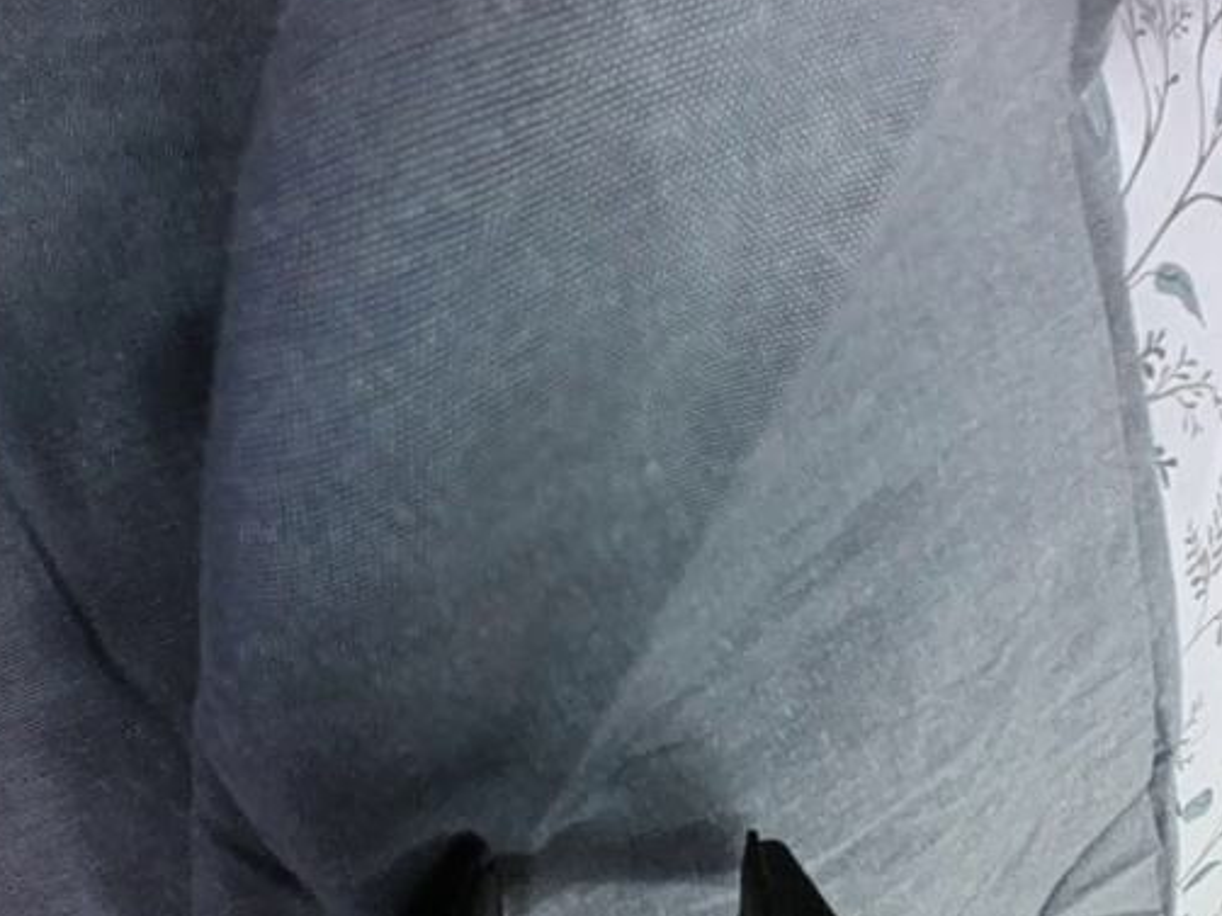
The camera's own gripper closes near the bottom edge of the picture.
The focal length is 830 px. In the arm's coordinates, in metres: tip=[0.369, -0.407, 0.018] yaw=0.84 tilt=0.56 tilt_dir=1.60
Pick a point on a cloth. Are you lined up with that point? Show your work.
Cloth: at (499, 363)
Spot straight below the gripper: (602, 851)
Gap right in the image ≈ -0.013 m
Gap up in the image ≈ 0.062 m
Image right, in the arm's axes = (cos(yaw), sin(yaw)) = (cos(0.84), sin(0.84)) = (0.667, 0.745)
Image up, in the arm's axes = (-sin(yaw), cos(yaw)) = (-0.745, 0.667)
Move = gap right × image right + gap up × image up = -0.013 × (0.667, 0.745) + 0.062 × (-0.745, 0.667) = (-0.055, 0.032) m
New position = tip + move = (0.369, -0.407) + (-0.055, 0.032) = (0.314, -0.375) m
Length of the move = √((-0.055)² + 0.032²) = 0.064 m
Lined up (within 0.02 m)? 0.064 ≥ 0.02, so no
